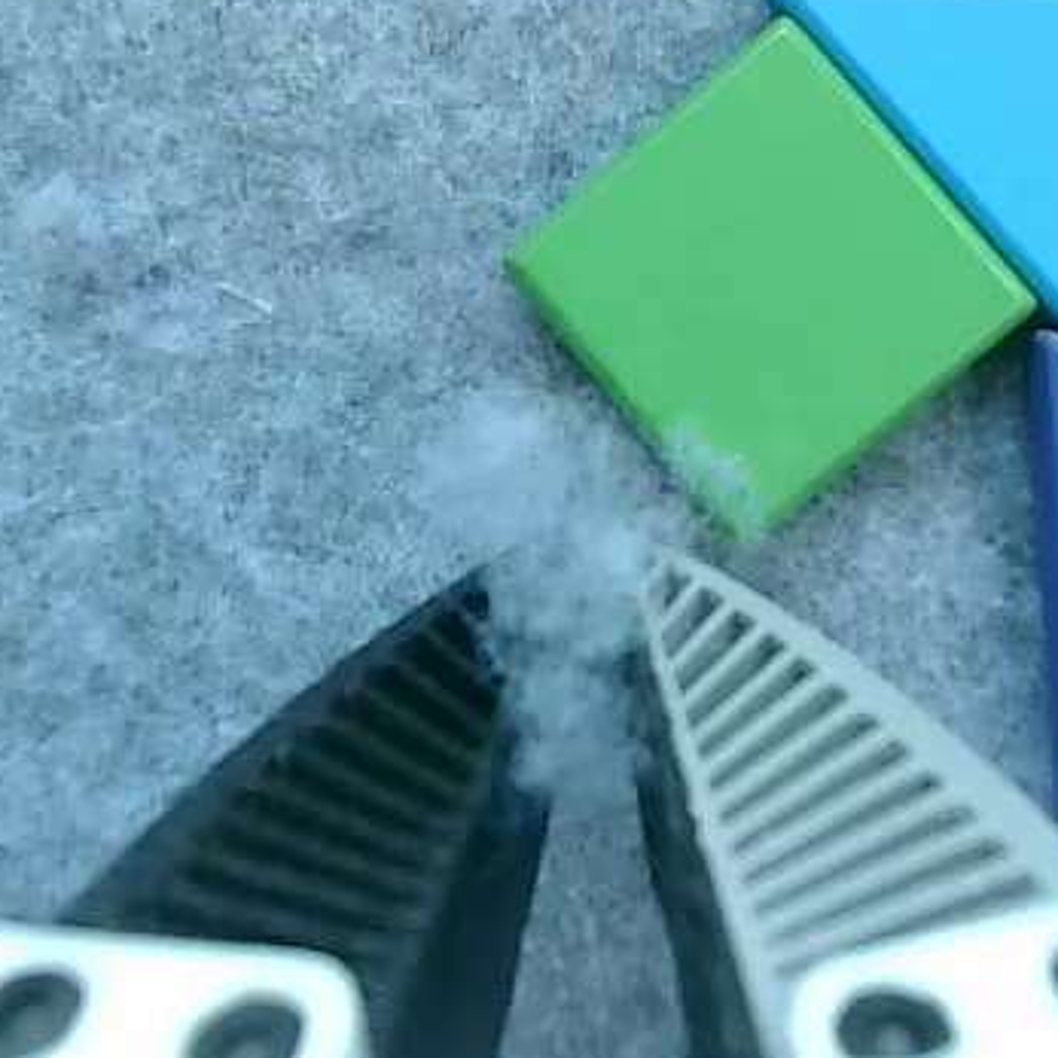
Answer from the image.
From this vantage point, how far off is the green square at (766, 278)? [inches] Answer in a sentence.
The green square at (766, 278) is at a depth of 4.8 in.
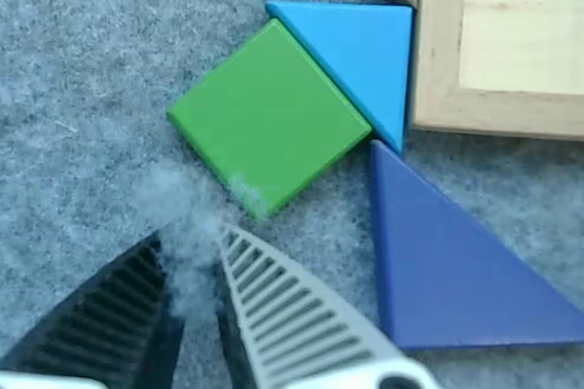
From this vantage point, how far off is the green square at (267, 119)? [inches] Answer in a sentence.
The green square at (267, 119) is at a depth of 4.8 in.
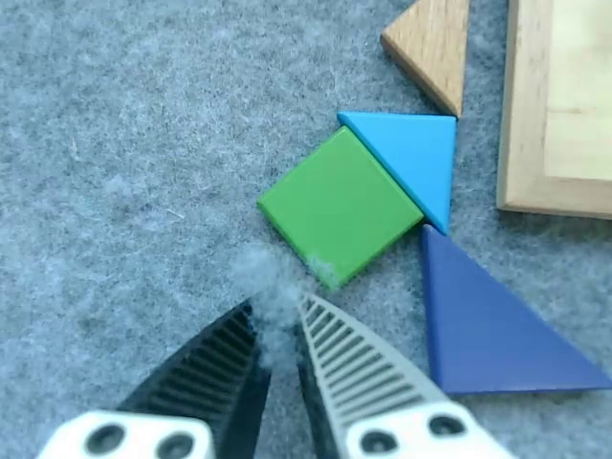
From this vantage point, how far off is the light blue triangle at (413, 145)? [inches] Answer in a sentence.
The light blue triangle at (413, 145) is at a depth of 4.8 in.
